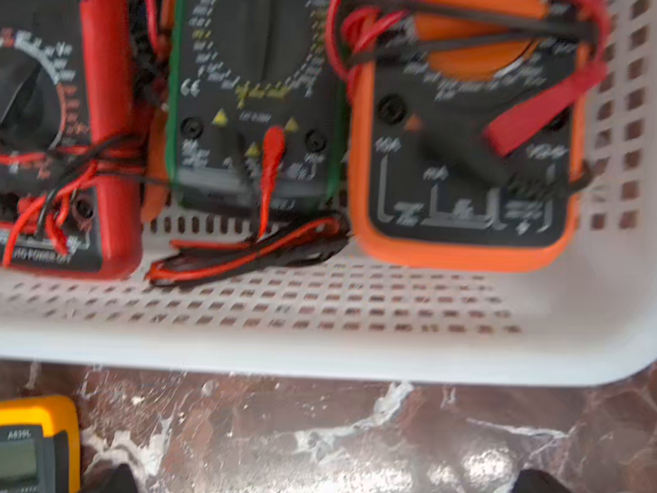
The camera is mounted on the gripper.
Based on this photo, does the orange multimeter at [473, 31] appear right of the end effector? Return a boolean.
true
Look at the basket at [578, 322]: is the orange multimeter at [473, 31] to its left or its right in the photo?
left
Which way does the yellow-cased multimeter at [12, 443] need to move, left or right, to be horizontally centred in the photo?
right
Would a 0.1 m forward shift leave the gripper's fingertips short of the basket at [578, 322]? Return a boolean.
false
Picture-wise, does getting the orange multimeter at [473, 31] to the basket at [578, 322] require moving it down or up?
down
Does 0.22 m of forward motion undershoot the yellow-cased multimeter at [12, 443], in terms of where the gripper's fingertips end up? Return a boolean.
false
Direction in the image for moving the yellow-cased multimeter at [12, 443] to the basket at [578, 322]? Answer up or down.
up
